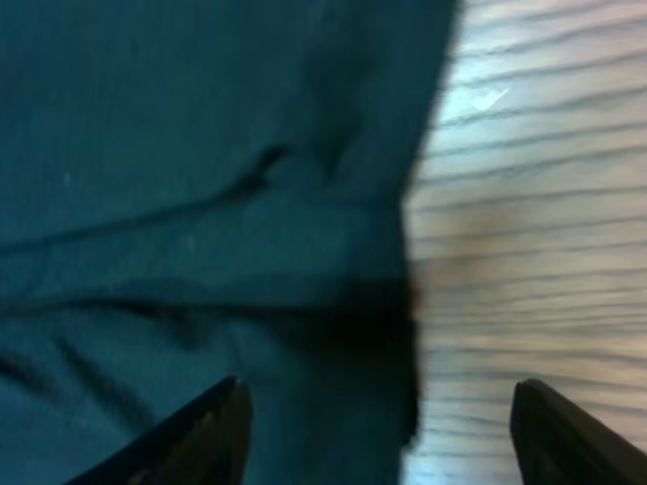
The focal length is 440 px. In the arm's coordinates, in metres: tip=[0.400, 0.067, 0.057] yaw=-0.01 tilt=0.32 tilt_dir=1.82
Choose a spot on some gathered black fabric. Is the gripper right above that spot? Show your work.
Gathered black fabric: pixel (188, 132)
Spot straight below the gripper: (395, 318)
Offset right in the picture ≈ -0.077 m
Offset up in the picture ≈ 0.066 m
Picture right, in the arm's axes = (cos(yaw), sin(yaw)) = (cos(-0.01), sin(-0.01)) = (1.000, -0.010)
Picture up, in the arm's axes = (-sin(yaw), cos(yaw)) = (0.010, 1.000)
Move = offset right · picture right + offset up · picture up = -0.077 · (1.000, -0.010) + 0.066 · (0.010, 1.000) = (-0.076, 0.067) m
Goal = tip + move = (0.400, 0.067) + (-0.076, 0.067) = (0.324, 0.134) m
Distance to move = √((-0.076)² + 0.067²) = 0.101 m
Lined up (within 0.02 m)? 0.101 ≥ 0.02, so no
